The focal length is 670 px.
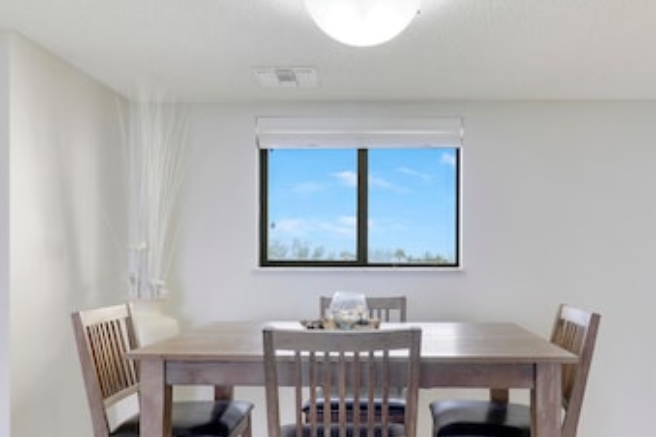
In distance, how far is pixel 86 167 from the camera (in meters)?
3.42

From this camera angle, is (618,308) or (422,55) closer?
(422,55)

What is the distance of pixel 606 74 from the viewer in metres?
3.28

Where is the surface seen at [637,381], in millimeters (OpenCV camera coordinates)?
(1733, 916, 3656)

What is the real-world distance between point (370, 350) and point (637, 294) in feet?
8.37

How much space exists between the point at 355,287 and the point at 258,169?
0.88 metres

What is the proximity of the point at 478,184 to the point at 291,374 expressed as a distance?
85.5 inches

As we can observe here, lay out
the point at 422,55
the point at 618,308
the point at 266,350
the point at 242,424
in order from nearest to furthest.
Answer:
the point at 266,350, the point at 242,424, the point at 422,55, the point at 618,308

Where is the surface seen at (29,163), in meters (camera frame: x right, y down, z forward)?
(-1.25, -0.22, 2.89)

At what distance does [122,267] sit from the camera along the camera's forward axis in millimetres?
3818

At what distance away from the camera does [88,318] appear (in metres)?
2.27

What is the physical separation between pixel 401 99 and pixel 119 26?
163cm

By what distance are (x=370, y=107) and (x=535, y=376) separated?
7.29 ft

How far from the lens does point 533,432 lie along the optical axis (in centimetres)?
196

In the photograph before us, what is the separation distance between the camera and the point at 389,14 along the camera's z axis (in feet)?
6.72

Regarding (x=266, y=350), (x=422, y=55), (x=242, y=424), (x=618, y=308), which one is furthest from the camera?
(x=618, y=308)

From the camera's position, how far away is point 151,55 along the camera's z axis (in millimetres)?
3095

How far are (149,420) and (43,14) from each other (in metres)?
1.57

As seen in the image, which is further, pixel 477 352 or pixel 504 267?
pixel 504 267

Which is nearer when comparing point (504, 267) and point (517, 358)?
point (517, 358)

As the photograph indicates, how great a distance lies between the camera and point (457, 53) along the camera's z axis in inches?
118

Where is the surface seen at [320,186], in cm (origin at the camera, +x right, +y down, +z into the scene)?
(-4, -18, 402)

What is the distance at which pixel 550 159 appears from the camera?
3.81 m
